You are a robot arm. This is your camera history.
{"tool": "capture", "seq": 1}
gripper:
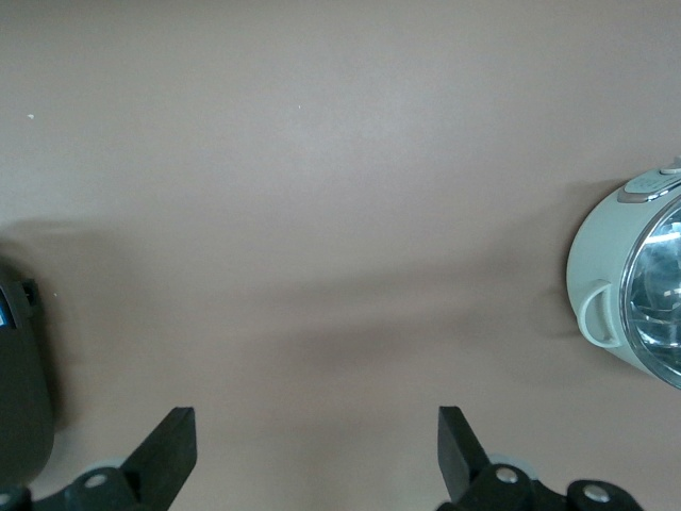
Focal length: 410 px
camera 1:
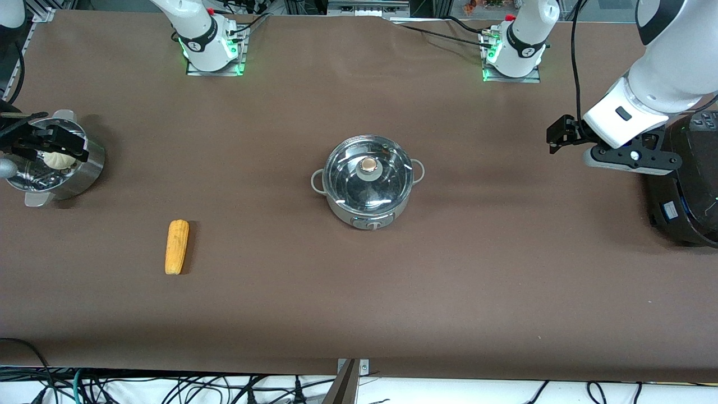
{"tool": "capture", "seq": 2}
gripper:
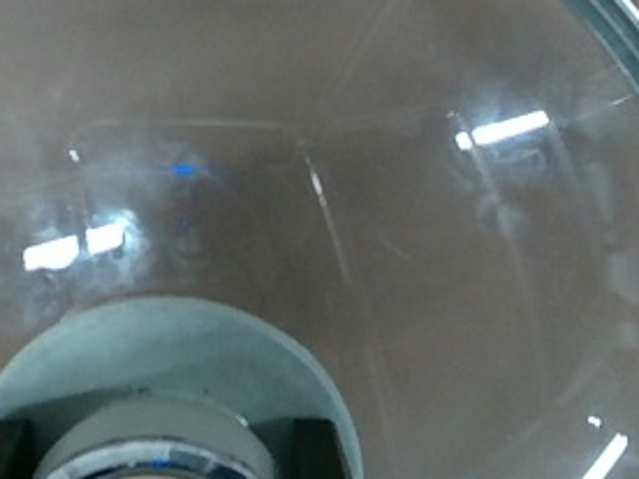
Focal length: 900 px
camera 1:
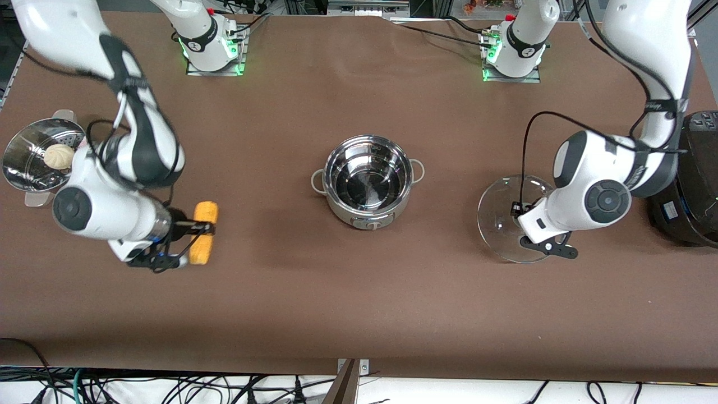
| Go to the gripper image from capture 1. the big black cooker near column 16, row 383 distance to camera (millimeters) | 537 |
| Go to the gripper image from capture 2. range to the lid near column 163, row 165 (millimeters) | 238 |
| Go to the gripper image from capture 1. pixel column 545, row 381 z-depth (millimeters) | 574 |
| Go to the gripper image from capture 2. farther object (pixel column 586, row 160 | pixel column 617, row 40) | pixel column 586, row 160 |
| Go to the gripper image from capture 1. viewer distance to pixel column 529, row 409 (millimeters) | 582 |
